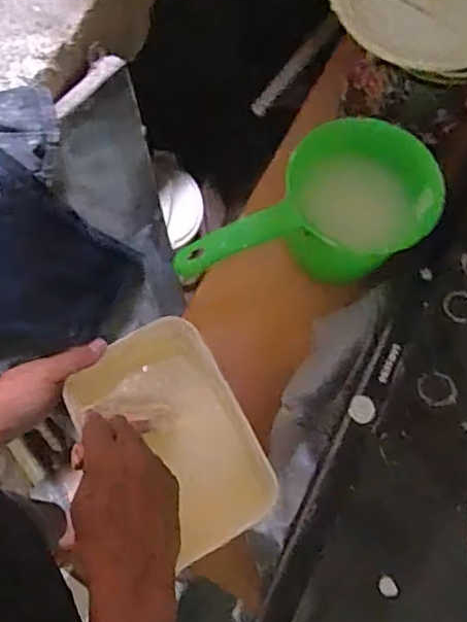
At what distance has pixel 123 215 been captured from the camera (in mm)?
806

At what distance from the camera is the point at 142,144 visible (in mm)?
768

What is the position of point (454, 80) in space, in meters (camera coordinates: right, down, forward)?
(0.202, -0.214, 0.585)

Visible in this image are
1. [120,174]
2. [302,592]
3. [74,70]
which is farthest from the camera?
[120,174]

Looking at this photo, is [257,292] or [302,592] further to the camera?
[257,292]

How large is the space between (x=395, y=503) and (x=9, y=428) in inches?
13.14

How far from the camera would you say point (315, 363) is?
2.027 feet

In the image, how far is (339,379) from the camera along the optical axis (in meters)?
0.598

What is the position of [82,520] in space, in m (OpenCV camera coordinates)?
(-0.099, 0.138, 0.391)

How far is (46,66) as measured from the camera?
0.615 m

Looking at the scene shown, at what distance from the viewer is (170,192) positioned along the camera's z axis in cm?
109.4

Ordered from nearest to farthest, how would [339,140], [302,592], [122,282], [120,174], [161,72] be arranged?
[302,592] < [339,140] < [120,174] < [122,282] < [161,72]

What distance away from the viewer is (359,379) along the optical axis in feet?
1.920

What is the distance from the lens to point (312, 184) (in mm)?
588

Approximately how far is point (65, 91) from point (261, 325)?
33.4cm

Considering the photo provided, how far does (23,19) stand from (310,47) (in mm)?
633

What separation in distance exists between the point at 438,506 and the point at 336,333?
18.5 cm

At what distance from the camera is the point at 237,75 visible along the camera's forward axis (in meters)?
1.218

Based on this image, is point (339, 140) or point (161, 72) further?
point (161, 72)

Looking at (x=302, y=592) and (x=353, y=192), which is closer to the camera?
(x=302, y=592)

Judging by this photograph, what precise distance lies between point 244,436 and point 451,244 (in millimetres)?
279

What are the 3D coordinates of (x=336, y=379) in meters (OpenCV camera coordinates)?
(0.098, 0.066, 0.599)

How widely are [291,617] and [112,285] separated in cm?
51.9
